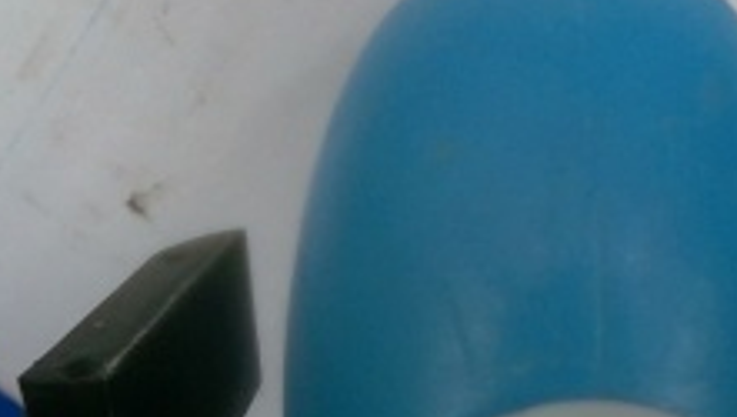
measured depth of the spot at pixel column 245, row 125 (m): 0.225
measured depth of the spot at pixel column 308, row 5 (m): 0.215
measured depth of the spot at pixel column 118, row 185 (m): 0.234
